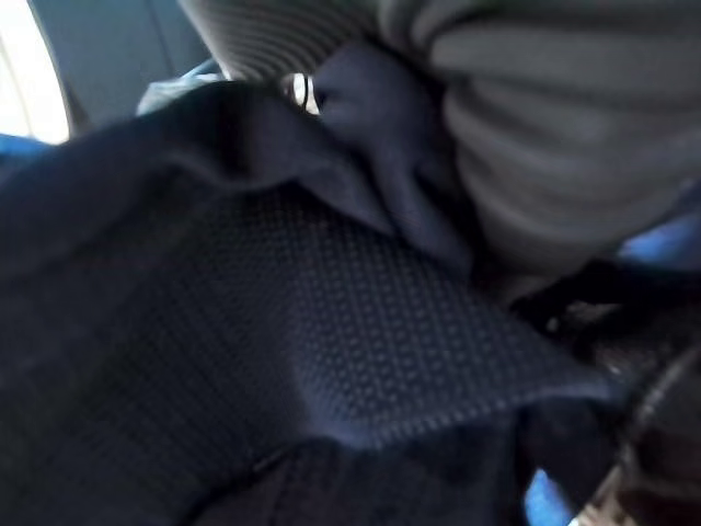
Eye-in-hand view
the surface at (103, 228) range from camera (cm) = 5.9
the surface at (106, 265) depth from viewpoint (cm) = 6.1
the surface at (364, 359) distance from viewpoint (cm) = 6.0
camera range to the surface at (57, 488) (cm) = 6.3
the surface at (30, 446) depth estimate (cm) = 6.0
